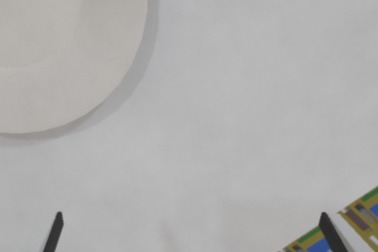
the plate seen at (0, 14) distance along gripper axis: 12.6 cm
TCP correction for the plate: 10.2 cm to the left, 4.3 cm up
